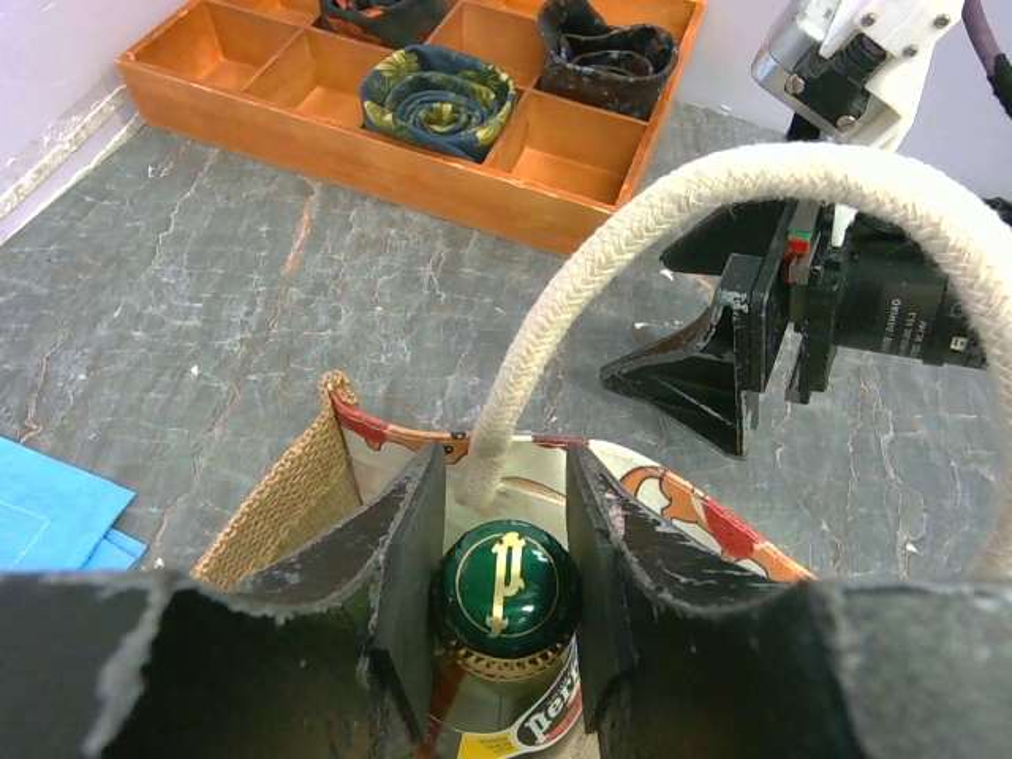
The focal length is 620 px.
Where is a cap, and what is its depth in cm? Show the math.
Position in the image: (508, 584)
Edge pixels: (506, 521), (506, 679)
Span in the image = 679 - 521 = 158 px
Physical span: about 2.7 cm
Depth = focal length * physical span / span in the image = 620 * 2.7 / 158 = 10.6 cm
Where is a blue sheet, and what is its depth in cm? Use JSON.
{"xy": [60, 509], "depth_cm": 28.9}
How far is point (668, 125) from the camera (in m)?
0.48
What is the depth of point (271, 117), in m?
0.39
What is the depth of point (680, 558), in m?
0.08
